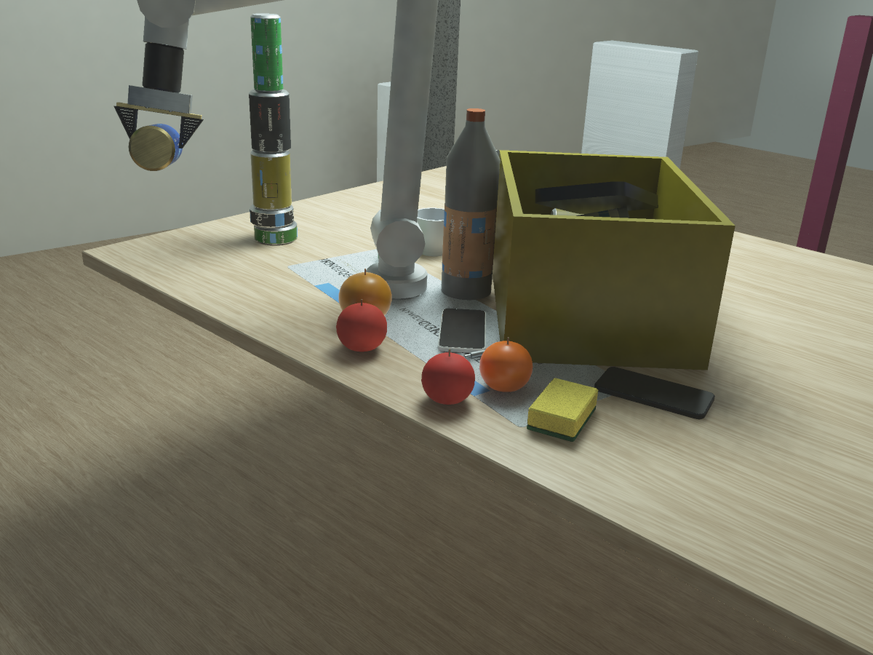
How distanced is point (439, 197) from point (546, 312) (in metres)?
0.875

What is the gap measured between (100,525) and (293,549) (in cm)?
42.4

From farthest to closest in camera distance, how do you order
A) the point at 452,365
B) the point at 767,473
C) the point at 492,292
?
the point at 492,292 > the point at 452,365 > the point at 767,473

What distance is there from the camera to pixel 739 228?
12.842 feet

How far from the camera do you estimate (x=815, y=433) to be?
1081mm

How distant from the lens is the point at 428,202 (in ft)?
6.463

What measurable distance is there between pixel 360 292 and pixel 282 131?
1.493 ft

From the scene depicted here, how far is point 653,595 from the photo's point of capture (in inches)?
65.54

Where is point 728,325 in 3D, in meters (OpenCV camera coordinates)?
(0.479, -0.003, 1.384)

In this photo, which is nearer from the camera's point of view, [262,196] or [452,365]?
[452,365]

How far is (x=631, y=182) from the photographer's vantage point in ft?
4.958

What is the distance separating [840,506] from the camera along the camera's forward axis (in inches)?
36.95

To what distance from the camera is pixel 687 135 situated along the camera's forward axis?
547.7 centimetres

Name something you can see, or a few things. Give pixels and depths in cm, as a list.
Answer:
- tray (596, 197): 122.6 cm

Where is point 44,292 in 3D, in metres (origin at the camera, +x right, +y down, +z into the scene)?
(-1.357, -0.120, 2.924)

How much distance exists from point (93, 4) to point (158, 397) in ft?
5.490

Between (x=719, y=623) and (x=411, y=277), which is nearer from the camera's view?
(x=411, y=277)

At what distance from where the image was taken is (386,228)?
1.379 metres
